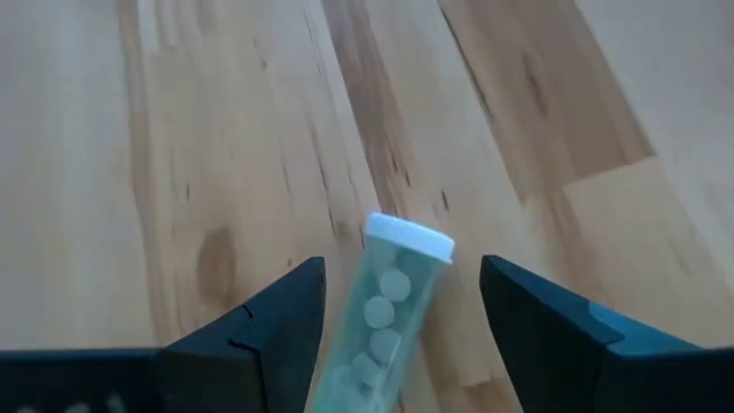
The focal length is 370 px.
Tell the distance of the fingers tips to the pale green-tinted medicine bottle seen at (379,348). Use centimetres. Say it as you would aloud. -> three centimetres
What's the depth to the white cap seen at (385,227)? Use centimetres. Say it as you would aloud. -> ten centimetres
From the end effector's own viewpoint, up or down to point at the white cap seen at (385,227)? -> up
